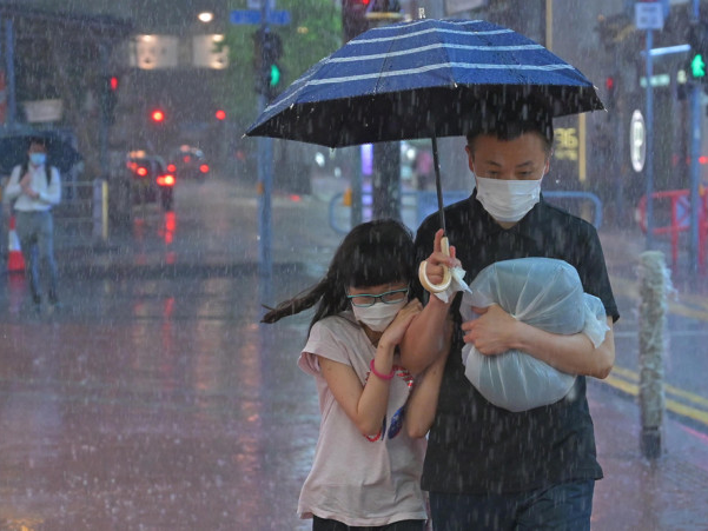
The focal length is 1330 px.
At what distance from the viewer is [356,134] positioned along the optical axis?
3.94 meters

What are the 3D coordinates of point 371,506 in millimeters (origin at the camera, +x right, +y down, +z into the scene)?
(45, 622, 3427)

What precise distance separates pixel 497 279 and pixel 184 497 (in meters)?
3.61

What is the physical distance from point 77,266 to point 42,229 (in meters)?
5.26

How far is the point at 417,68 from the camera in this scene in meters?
3.32

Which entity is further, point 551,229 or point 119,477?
point 119,477

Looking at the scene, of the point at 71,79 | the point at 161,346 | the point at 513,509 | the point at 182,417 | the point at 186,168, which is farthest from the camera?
the point at 186,168

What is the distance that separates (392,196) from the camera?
8.51 metres

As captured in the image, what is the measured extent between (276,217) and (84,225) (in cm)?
564

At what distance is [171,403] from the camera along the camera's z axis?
28.7ft

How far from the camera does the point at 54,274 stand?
1425cm

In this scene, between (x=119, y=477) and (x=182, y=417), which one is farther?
(x=182, y=417)

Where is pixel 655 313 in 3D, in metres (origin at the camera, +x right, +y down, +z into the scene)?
(1.60, 0.26, 7.05)

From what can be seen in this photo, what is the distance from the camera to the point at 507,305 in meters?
3.20

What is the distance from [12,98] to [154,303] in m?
7.95

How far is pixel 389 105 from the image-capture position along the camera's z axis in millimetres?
3788

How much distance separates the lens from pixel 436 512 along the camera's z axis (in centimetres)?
334

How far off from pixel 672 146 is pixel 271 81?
21015 mm

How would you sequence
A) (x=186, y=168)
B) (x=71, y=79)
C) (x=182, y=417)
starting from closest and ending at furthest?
(x=182, y=417), (x=71, y=79), (x=186, y=168)

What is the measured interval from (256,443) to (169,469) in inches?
28.7

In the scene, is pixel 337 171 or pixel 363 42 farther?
pixel 337 171

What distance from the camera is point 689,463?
7.18 m

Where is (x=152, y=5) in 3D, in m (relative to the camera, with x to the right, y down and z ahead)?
(-9.33, -12.06, 61.83)
